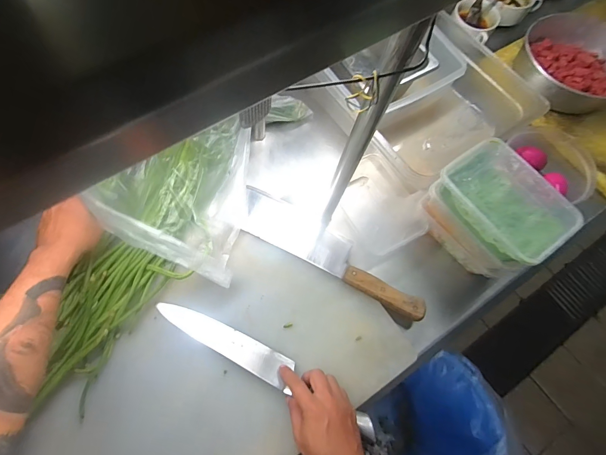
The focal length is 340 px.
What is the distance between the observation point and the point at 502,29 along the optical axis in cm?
88.9

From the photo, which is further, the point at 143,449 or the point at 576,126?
the point at 576,126

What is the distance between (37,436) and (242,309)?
1.087ft

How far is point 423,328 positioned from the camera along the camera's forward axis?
0.59 meters

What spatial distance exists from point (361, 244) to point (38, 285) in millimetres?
493

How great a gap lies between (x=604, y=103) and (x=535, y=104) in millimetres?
156

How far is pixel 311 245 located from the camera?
60.4 cm

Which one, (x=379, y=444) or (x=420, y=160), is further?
(x=379, y=444)

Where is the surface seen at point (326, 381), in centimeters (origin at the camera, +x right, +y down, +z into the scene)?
(2.9, 21.6, 49.2)

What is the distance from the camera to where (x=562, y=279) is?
1661mm

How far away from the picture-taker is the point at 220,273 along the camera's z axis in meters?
0.52

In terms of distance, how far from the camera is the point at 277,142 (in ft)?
2.28

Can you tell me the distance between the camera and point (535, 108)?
0.68 m

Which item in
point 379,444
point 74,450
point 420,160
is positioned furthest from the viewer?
point 379,444

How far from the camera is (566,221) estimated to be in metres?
0.54

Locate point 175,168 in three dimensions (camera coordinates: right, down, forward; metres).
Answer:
(-0.226, -0.104, 0.587)

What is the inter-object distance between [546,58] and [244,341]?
2.843 feet

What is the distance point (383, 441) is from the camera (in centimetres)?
127.3

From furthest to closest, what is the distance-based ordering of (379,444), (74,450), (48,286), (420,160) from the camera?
1. (379,444)
2. (420,160)
3. (74,450)
4. (48,286)

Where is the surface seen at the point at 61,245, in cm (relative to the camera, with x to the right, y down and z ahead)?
(-32.2, 2.4, 42.7)

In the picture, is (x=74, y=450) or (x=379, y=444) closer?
(x=74, y=450)

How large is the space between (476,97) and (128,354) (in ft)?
2.73

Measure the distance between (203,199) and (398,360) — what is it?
1.357 ft
